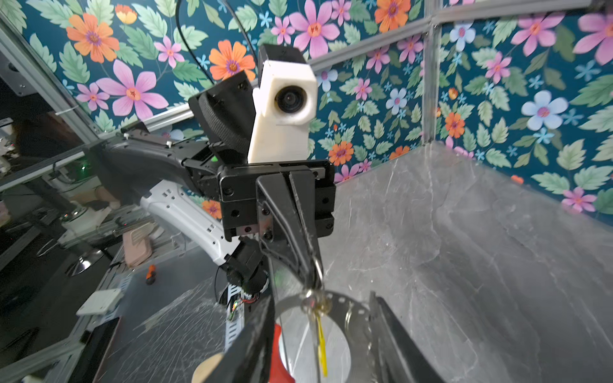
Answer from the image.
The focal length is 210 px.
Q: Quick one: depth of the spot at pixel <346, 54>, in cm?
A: 65.2 cm.
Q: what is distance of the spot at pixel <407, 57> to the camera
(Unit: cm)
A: 73.6 cm.
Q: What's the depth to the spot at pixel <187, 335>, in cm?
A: 50.4 cm.
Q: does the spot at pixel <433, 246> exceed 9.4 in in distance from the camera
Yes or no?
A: Yes.
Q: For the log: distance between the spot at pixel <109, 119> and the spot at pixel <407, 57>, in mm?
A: 899 mm.
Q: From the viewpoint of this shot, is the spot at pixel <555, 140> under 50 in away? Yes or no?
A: Yes.
